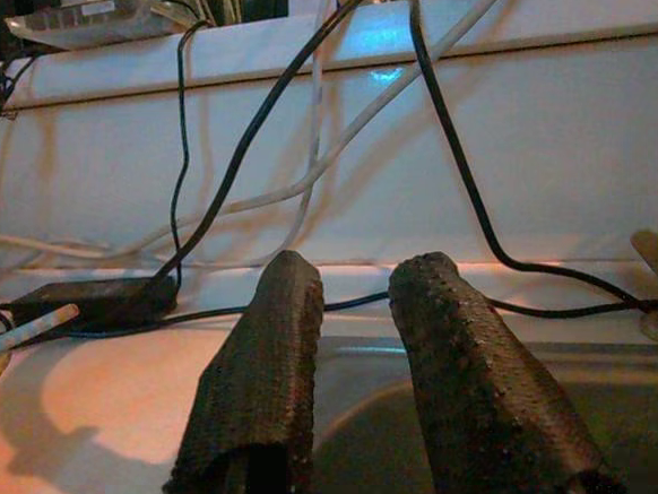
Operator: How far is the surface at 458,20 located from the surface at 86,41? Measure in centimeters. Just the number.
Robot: 28.0
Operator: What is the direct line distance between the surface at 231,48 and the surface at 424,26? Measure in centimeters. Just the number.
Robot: 14.3
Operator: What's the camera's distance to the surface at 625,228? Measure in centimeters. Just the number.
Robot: 32.4
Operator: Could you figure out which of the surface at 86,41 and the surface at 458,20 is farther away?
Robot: surface at 86,41
